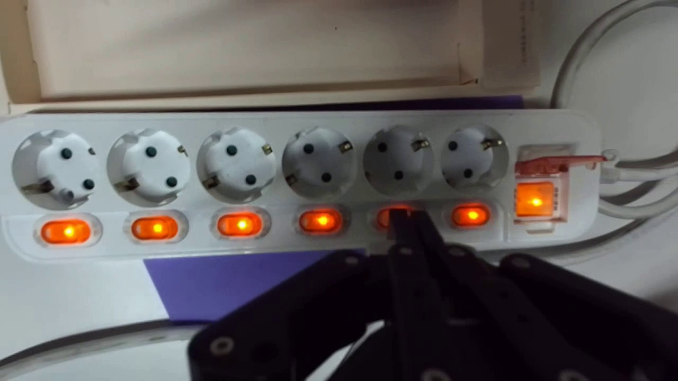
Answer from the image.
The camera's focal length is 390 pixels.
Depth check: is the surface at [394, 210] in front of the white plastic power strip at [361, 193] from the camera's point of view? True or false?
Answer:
True
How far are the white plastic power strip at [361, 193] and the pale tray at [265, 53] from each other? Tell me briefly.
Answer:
My estimate is 100 millimeters.
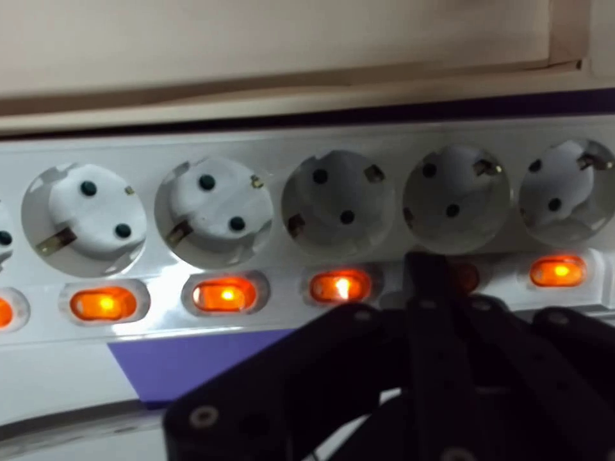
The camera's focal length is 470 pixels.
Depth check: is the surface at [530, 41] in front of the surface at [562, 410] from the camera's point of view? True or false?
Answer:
False
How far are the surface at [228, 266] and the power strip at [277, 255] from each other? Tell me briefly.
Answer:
My estimate is 18 millimeters.
